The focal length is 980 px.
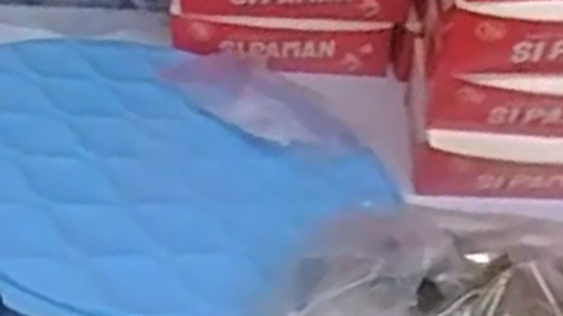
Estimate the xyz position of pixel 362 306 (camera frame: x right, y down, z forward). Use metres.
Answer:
(0.041, 0.076, 0.501)

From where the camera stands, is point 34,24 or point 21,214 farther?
point 34,24

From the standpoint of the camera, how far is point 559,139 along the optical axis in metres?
0.683

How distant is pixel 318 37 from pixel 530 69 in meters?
0.201

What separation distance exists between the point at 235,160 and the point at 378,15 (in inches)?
7.09

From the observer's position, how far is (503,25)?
0.600 meters

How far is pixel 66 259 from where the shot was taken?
534mm

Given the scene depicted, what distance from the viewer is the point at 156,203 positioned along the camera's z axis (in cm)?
60.2

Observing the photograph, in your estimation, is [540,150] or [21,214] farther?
[540,150]

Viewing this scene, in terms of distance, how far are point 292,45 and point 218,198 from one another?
7.88 inches

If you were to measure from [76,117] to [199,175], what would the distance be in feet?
0.308

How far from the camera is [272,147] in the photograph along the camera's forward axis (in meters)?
0.687

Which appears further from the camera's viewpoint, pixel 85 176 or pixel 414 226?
pixel 85 176

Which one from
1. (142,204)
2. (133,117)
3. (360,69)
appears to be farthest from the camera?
(360,69)

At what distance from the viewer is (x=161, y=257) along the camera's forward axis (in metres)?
0.556

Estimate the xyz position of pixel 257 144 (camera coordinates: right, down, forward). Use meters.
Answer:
(-0.017, -0.009, 0.689)

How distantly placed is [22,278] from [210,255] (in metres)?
0.110

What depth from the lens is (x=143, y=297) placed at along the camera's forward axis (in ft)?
1.711

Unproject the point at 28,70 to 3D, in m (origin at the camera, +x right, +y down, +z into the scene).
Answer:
(-0.180, -0.062, 0.697)

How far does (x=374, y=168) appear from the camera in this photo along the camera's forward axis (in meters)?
0.707

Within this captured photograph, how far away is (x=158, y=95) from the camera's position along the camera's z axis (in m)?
0.722

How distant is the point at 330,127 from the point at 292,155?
4.9 cm

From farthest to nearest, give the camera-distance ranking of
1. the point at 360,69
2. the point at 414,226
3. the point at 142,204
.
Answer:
1. the point at 360,69
2. the point at 142,204
3. the point at 414,226
